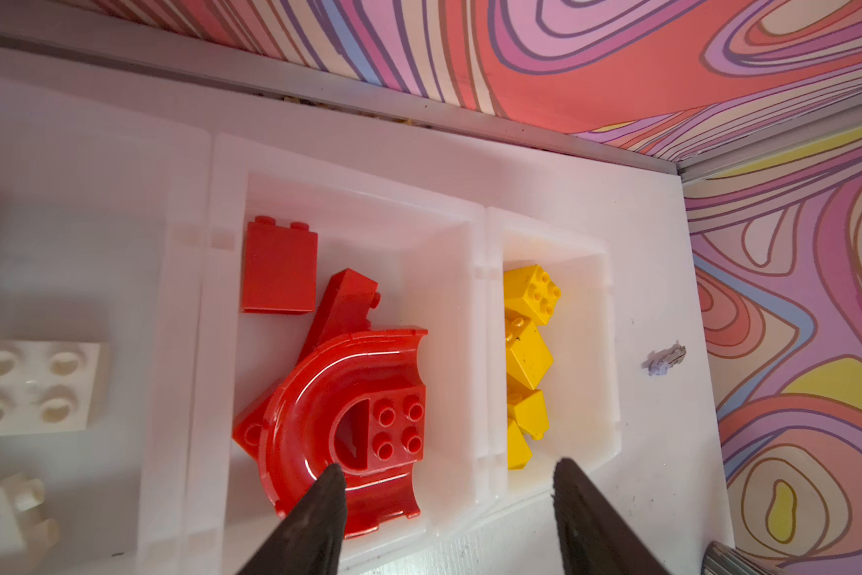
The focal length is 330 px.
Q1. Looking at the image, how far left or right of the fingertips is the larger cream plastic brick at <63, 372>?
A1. 0.147 m to the left

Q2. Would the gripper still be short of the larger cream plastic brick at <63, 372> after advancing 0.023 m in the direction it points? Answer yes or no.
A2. yes

